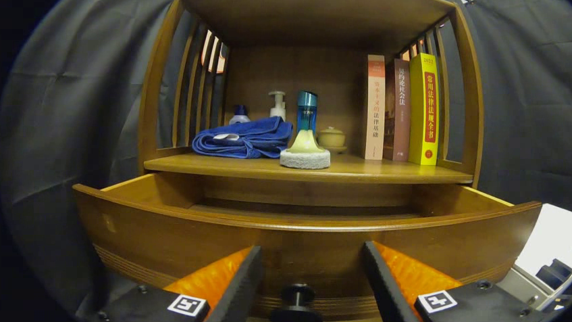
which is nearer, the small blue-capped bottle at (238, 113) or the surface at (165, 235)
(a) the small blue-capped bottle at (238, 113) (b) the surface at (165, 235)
b
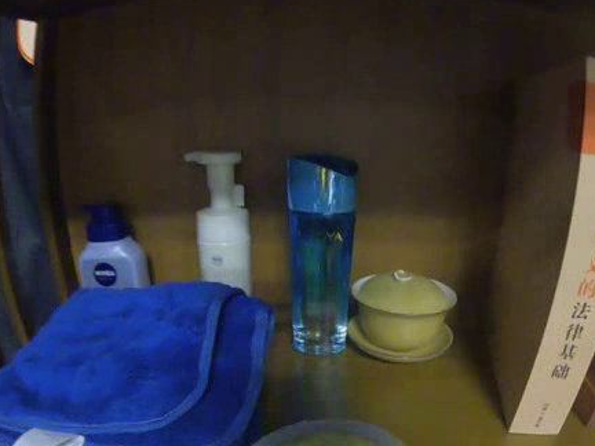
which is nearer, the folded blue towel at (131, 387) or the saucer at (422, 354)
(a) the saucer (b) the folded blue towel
b
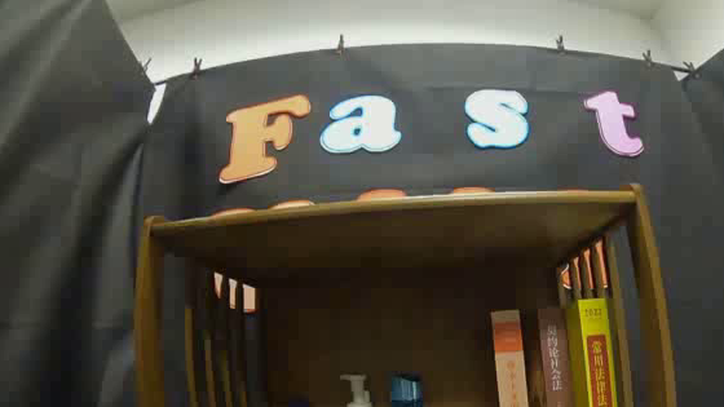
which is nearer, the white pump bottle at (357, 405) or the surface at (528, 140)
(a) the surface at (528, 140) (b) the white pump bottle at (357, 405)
b
